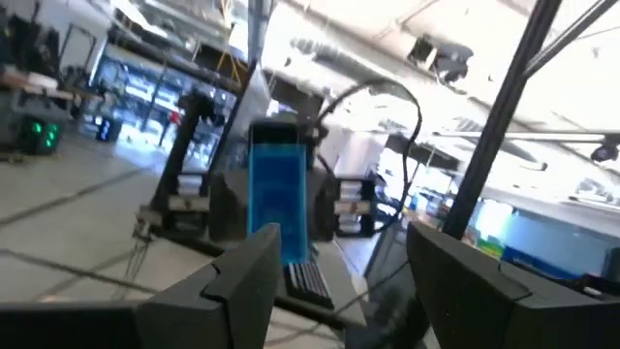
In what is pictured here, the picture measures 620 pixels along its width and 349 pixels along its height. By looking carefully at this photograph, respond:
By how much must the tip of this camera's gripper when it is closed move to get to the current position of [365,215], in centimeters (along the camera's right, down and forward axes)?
(3.9, 1.6, 17.9)

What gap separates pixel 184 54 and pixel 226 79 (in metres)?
0.75

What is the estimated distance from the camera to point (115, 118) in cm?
485.5

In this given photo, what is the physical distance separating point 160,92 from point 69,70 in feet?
3.81

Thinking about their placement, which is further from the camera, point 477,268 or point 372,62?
point 372,62

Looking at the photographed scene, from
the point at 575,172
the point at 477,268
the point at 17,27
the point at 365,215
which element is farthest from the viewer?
the point at 575,172

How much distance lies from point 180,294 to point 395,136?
16.216 ft

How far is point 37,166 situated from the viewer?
3461 mm

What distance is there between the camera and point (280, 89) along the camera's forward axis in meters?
4.98

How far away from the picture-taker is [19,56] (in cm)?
358.5

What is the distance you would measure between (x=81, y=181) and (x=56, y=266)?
1.87 m

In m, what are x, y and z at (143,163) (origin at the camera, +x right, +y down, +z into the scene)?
(-2.679, -0.228, 4.957)

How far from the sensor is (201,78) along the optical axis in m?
4.94

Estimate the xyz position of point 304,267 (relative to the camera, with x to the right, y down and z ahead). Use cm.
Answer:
(-2.9, 32.7, 114.9)

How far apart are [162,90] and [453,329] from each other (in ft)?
18.31

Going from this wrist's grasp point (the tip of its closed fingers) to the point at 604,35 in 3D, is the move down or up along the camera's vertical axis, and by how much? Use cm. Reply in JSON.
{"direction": "up", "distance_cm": 117.6}

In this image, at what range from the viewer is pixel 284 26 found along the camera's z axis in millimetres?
4010

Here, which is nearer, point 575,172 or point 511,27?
point 511,27

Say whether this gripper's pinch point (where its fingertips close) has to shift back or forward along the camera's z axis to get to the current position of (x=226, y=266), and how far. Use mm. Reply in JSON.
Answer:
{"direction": "back", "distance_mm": 37}

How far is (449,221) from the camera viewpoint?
654 millimetres

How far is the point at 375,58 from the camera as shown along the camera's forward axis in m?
4.07

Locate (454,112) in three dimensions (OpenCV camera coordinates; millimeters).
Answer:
(1926, -876, 4228)

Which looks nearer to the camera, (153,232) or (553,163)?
(153,232)

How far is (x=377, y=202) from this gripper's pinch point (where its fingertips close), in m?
0.21

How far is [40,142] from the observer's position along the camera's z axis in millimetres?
3585

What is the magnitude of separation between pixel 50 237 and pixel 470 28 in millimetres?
4083

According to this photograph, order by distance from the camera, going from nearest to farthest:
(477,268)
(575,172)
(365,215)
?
(477,268)
(365,215)
(575,172)
